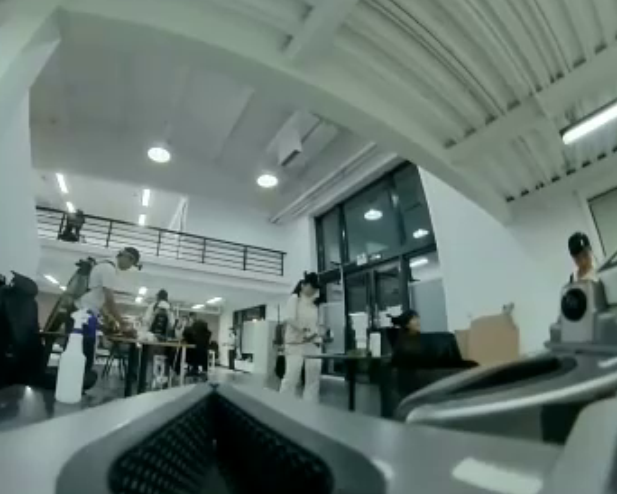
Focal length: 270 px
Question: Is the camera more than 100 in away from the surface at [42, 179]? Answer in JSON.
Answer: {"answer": true}

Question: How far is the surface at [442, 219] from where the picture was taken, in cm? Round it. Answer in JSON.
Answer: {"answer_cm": 464}

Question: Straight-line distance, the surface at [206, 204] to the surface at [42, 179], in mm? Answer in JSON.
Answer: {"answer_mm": 4584}

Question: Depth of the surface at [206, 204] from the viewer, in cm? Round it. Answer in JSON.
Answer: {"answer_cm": 662}

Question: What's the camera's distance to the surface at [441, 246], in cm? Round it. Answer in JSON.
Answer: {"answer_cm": 459}

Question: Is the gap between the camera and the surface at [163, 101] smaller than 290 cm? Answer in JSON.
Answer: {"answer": false}

